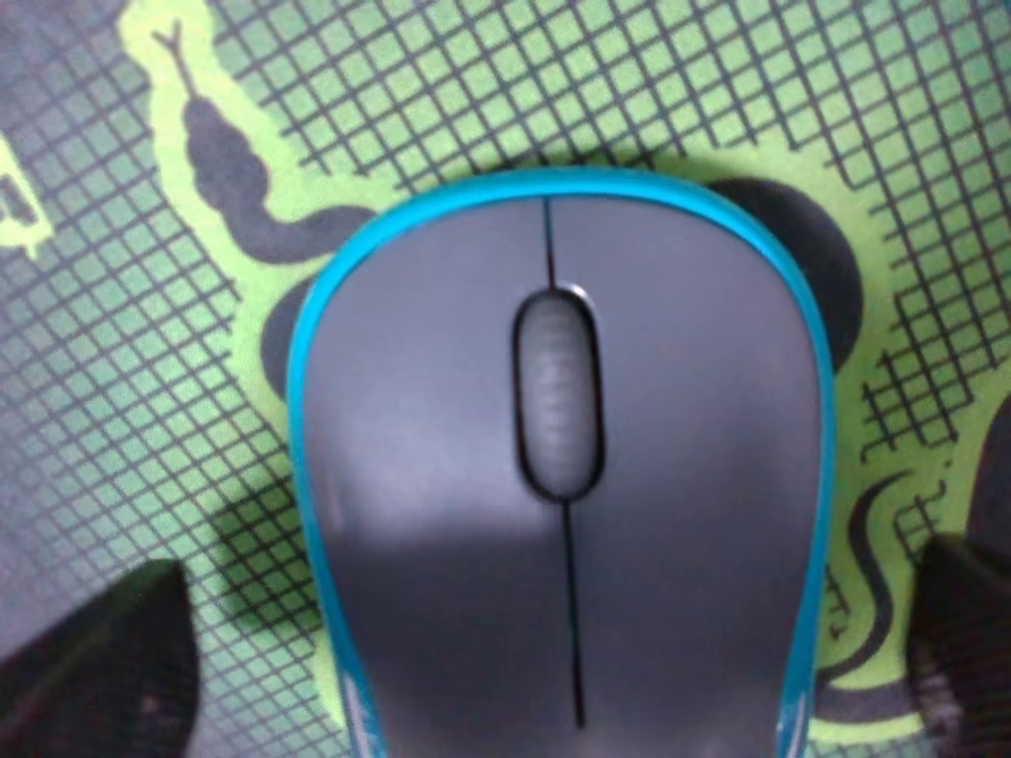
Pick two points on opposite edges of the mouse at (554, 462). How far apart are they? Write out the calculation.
Physical size ~ 5.8 cm
Edge pixels: (293, 462), (831, 462)
Size in pixels = 831 - 293 = 538 px
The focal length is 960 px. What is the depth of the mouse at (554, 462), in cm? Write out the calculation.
Depth = focal length * physical size / size in pixels = 960 * 5.8 / 538 = 10.3 cm
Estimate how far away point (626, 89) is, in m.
0.111
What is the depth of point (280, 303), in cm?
12.2
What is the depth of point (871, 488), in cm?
13.2
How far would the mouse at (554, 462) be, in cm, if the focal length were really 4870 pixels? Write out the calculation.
Depth = focal length * physical size / size in pixels = 4870 * 5.8 / 538 = 52.5 cm
